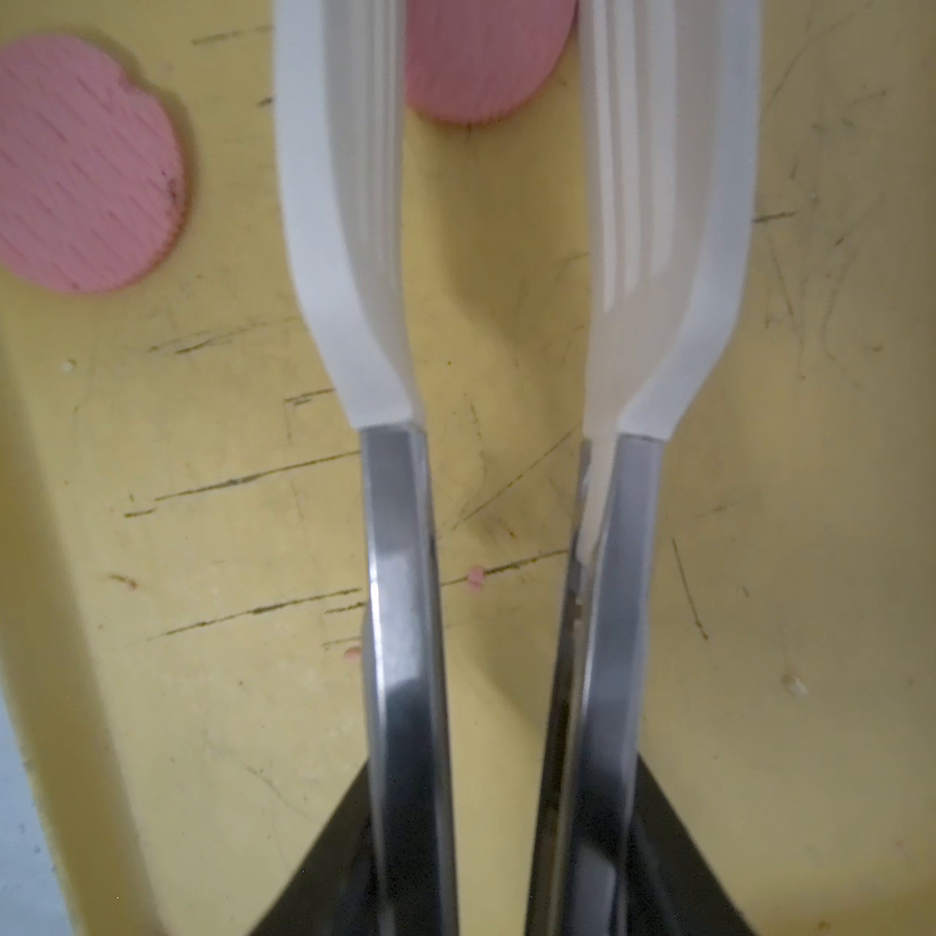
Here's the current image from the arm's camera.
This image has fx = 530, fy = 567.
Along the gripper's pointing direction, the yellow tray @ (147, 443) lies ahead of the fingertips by 4 centimeters.
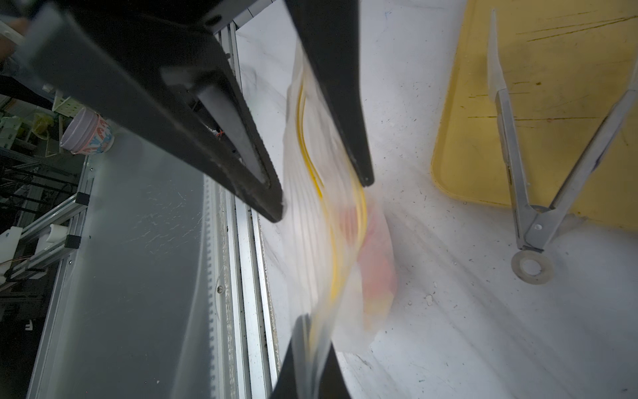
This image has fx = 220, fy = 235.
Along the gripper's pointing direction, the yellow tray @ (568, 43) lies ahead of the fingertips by 22 centimeters.
